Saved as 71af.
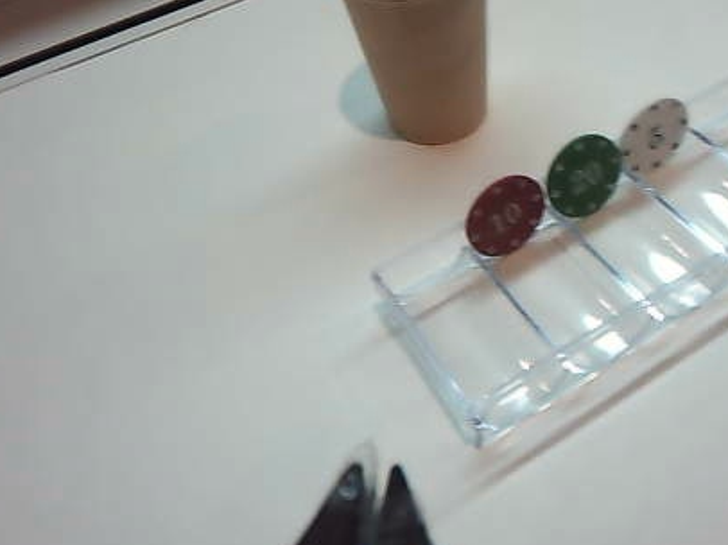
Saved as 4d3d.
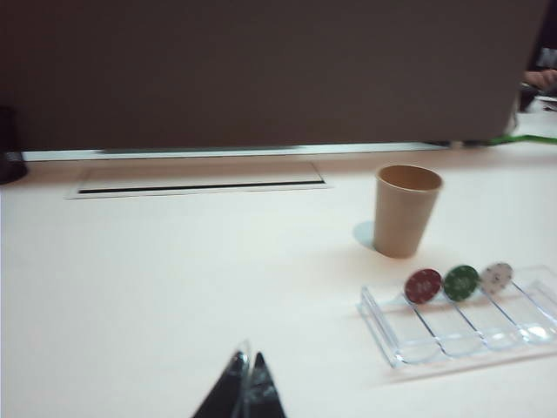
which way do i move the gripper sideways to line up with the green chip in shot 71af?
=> Right.
